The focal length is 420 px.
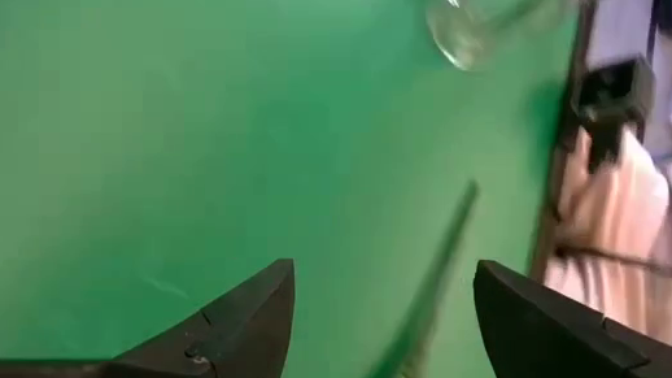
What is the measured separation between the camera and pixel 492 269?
0.092m

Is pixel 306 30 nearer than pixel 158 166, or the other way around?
pixel 158 166

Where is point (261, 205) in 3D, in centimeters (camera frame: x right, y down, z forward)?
(-3.7, 0.9, 21.0)

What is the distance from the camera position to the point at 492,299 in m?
0.080

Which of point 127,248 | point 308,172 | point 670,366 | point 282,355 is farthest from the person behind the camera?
point 308,172

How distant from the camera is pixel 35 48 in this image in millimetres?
169

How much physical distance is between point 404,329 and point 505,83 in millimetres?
196

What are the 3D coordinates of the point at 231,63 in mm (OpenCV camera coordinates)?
(-52, -62, 210)

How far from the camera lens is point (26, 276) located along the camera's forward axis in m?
0.158

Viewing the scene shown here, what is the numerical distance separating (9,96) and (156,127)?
54mm

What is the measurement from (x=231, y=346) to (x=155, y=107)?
0.157 m

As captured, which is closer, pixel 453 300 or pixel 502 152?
pixel 453 300

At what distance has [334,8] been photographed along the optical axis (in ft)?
0.804

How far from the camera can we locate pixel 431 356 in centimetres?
25.3

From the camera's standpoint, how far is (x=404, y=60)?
0.881 feet

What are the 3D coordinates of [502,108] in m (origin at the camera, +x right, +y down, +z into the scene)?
(0.123, -0.059, 0.313)

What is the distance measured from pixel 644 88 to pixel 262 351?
345 mm

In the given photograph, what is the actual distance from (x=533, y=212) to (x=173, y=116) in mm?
262

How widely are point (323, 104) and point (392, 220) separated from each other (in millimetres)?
78

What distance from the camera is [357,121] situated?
24.5cm

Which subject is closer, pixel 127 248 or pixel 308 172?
pixel 127 248

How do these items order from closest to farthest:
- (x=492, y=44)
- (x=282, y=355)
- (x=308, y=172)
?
(x=282, y=355) → (x=308, y=172) → (x=492, y=44)

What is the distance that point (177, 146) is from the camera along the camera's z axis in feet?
0.631
